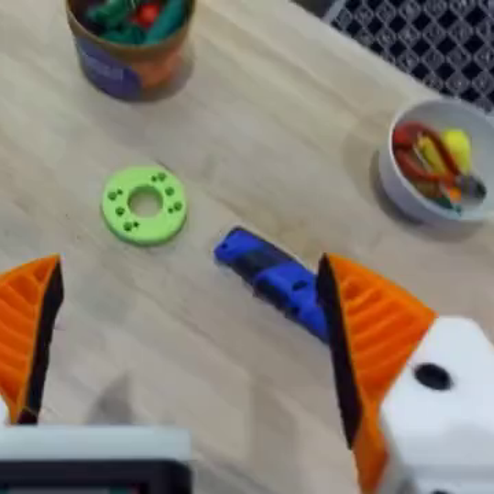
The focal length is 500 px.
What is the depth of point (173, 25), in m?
0.539
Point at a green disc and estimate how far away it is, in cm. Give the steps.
Location: (140, 231)
Edges: (102, 205), (187, 205)
Apparent span = 187 − 102 = 85 px
Actual span ≈ 8.9 cm
Depth = focal length × actual span ÷ apparent span = 500 × 8.9 ÷ 85 = 52.4 cm
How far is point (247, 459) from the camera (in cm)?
47.2
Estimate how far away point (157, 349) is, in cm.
49.7
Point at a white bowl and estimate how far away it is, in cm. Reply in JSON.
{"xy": [445, 114], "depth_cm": 57.2}
